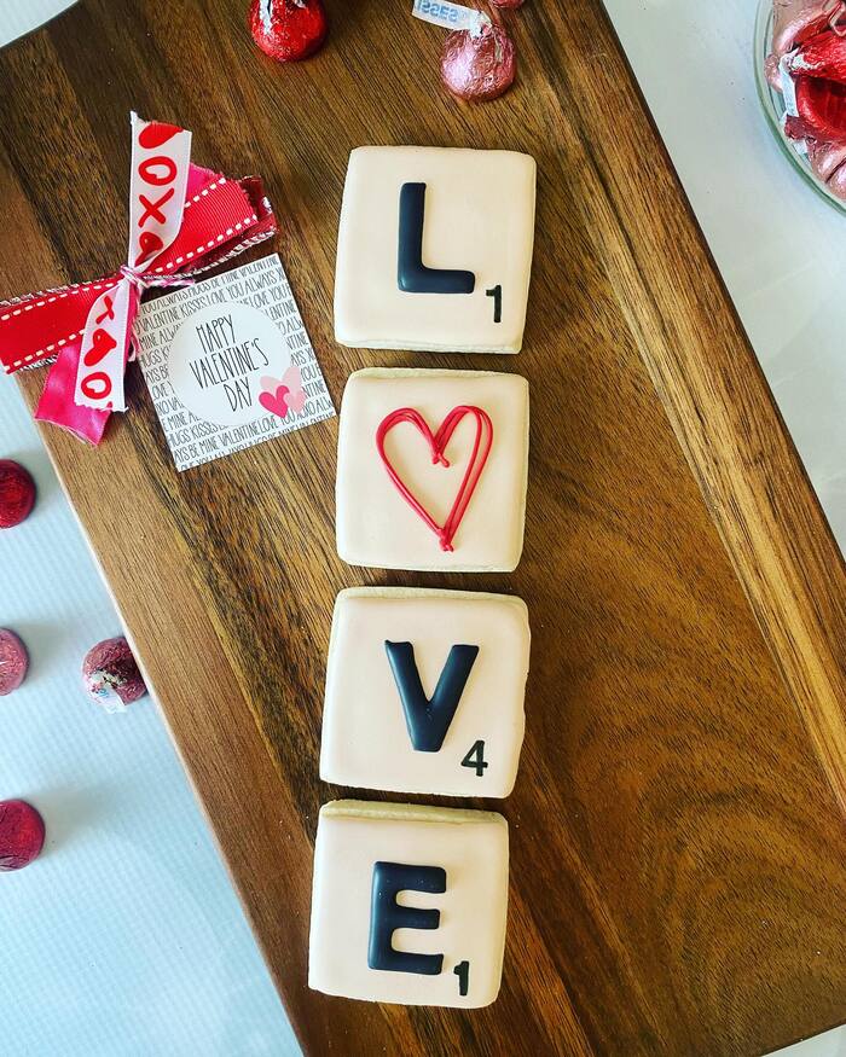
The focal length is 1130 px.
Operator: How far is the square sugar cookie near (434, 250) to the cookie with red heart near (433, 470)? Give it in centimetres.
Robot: 6.5 centimetres.
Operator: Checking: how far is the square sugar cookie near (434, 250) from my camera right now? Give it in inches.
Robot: 13.1 inches.
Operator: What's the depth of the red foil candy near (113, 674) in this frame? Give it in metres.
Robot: 0.388 metres.
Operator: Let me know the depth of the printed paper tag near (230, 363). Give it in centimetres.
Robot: 34.7 centimetres.
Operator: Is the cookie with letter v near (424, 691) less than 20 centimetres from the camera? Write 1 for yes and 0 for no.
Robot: 0
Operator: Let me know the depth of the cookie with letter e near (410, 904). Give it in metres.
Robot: 0.334 metres.
